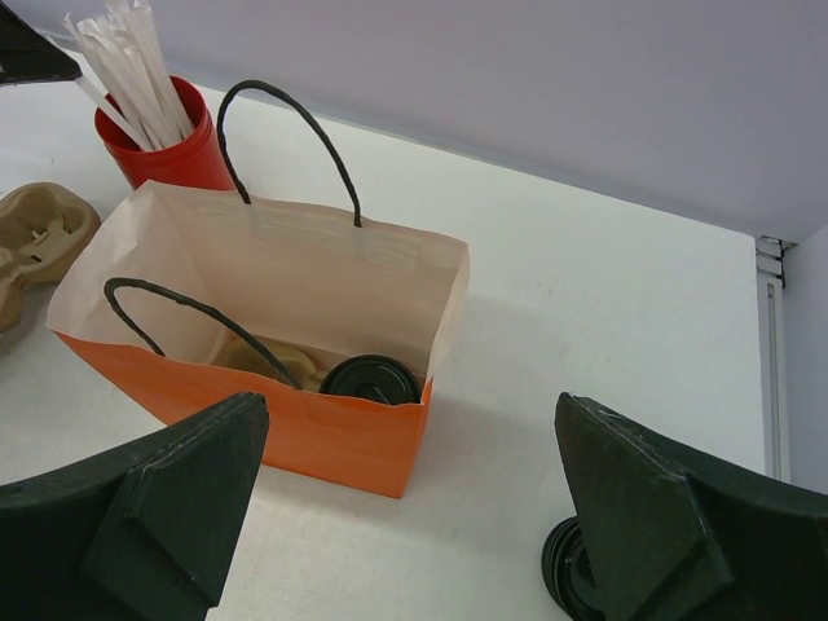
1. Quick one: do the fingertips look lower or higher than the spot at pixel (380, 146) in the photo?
The fingertips are lower in the photo.
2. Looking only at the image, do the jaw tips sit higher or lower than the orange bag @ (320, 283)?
In the image, the jaw tips appear lower than the orange bag @ (320, 283).
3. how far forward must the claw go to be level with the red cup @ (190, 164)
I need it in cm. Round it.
The red cup @ (190, 164): 35 cm.
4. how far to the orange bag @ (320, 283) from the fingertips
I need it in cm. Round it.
Close to 26 cm.
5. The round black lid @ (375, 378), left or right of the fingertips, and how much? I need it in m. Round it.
Approximately 0.03 m to the left.
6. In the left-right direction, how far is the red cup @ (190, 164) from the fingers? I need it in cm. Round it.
From here, 22 cm to the left.
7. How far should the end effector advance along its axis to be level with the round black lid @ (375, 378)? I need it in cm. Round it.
Around 15 cm to go.
